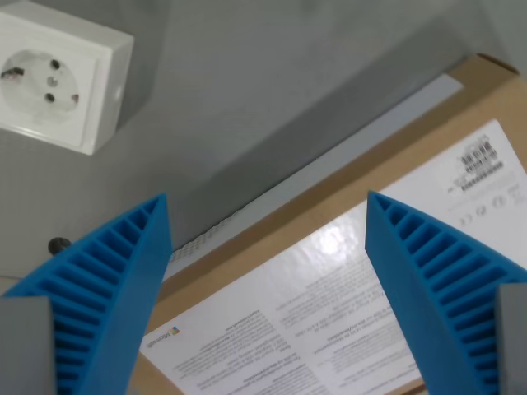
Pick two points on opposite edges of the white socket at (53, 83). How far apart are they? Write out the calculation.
Actual span ≈ 7.0 cm
Edges: (37, 138), (73, 17)
Apparent span = √((73 − 37)² + (138 − 17)²) = 126 px
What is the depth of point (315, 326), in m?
0.306
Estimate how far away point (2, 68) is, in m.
0.250
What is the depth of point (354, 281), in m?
0.292
